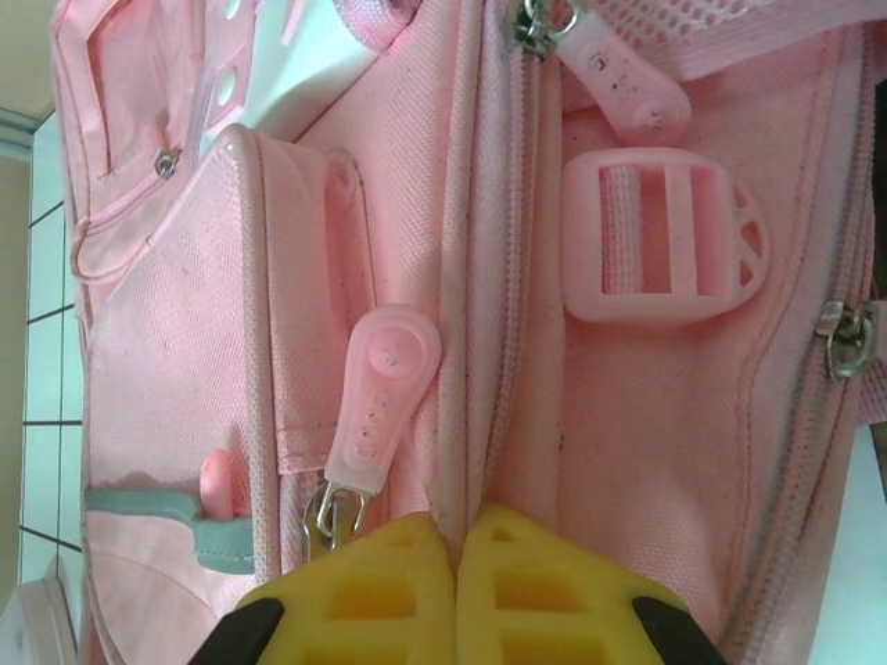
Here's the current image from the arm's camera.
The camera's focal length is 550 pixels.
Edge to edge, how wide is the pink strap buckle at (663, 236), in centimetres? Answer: About 3.6 cm
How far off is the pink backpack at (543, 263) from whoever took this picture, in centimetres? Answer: About 9.5 cm
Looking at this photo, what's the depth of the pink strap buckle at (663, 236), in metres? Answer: About 0.095 m
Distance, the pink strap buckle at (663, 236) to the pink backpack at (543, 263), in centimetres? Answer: About 2.1 cm
